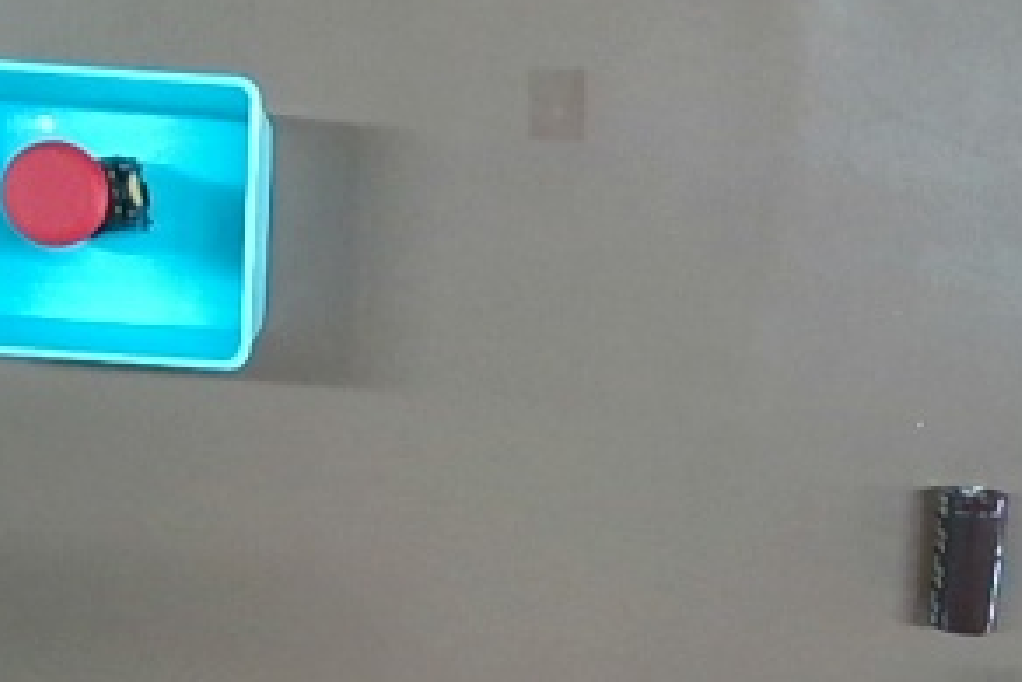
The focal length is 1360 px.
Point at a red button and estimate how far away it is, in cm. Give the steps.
Location: (54, 183)
Endpoints: (1, 194), (106, 194)
Size in pixels = 106 - 1 = 105 px
True size ≈ 3.9 cm
Depth = focal length × true size / size in pixels = 1360 × 3.9 / 105 = 50.5 cm
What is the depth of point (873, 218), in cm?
58.5
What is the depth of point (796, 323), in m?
0.591
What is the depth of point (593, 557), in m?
0.602
